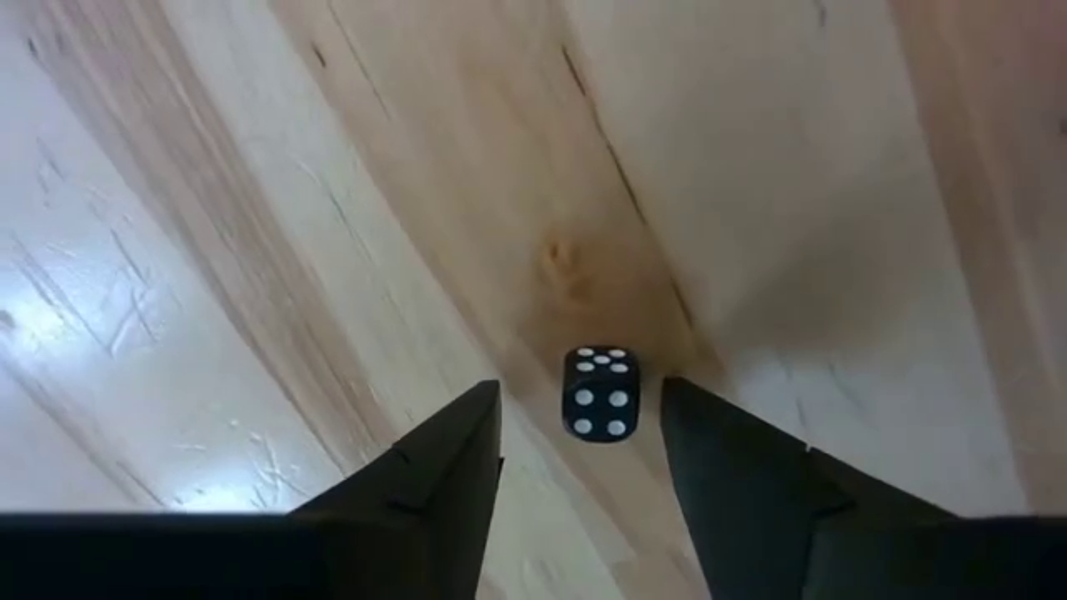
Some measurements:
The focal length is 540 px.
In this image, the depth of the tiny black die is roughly 3.7 inches.
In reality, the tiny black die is 0.5 inches wide.
